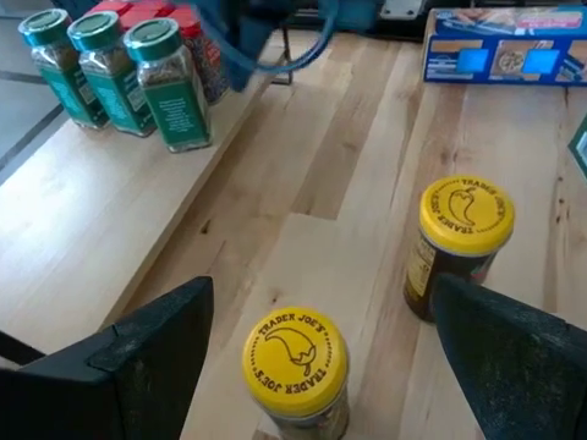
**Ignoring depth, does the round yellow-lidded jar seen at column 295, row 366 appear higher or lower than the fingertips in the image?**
lower

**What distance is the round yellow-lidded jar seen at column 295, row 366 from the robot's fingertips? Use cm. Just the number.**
7.6

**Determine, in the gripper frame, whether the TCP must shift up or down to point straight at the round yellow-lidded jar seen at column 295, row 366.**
down

